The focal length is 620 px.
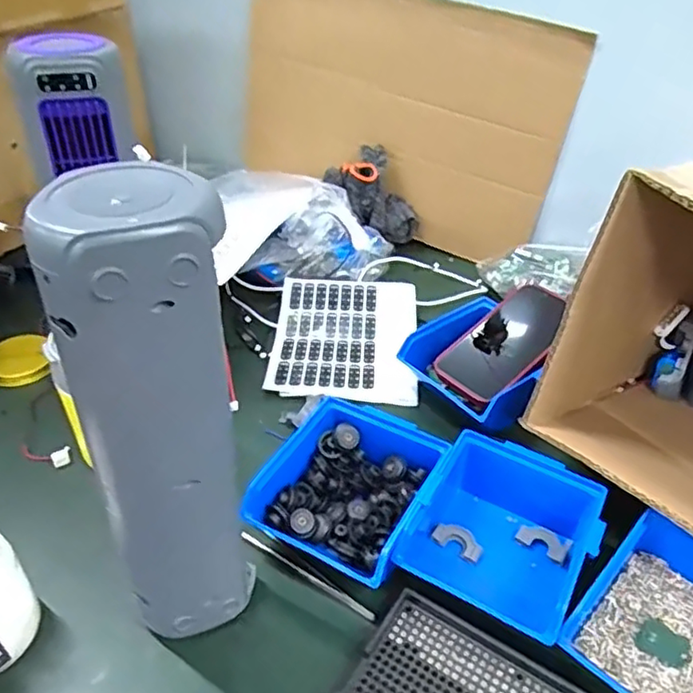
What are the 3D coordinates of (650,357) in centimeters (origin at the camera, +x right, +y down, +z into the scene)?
(30.4, 1.1, 62.1)

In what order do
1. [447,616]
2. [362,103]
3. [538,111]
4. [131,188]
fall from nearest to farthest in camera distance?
[131,188] → [447,616] → [538,111] → [362,103]

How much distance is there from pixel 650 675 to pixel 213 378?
1.126ft

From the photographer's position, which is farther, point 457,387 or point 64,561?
point 457,387

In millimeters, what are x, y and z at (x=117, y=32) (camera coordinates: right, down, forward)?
(-330, -453, 896)

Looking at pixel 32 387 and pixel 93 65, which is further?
pixel 32 387

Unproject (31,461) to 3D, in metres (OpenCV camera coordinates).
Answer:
(-0.290, 0.105, 0.572)

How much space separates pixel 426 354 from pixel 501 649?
0.29 m

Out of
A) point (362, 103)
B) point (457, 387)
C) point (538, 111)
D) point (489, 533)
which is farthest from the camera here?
point (362, 103)

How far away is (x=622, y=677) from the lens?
0.40 m

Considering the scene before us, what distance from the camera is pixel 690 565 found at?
45.1cm

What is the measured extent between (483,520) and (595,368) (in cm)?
16.6

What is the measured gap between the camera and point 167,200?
0.900 ft

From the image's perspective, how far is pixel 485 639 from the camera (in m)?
0.43

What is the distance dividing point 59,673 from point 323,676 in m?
0.18

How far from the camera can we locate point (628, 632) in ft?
1.40

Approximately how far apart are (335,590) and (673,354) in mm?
387

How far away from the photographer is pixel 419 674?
0.41m

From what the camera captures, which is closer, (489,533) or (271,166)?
(489,533)

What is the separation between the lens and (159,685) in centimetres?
40.7

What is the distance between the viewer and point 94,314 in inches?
10.59

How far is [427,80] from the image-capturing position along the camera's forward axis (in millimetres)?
791

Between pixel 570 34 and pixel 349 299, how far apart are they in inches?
14.98
